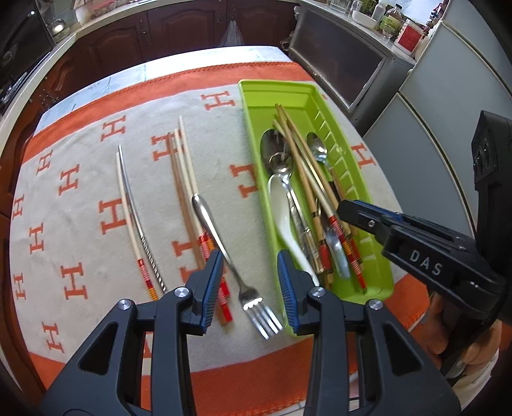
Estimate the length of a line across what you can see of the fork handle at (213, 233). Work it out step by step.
Physical size ≈ 11.0 cm
Opposite edges: (194, 194), (242, 290)
Size in the image = √((242 − 194)² + (290 − 194)²) = 107 px
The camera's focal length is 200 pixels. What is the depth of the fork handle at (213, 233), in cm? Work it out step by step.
Depth = focal length × physical size / size in the image = 200 × 11.0 / 107 = 20.6 cm
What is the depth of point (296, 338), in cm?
16.2
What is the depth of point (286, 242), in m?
0.190
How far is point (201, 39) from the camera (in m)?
0.696
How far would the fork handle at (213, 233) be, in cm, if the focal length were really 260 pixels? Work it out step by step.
Depth = focal length × physical size / size in the image = 260 × 11.0 / 107 = 26.7 cm
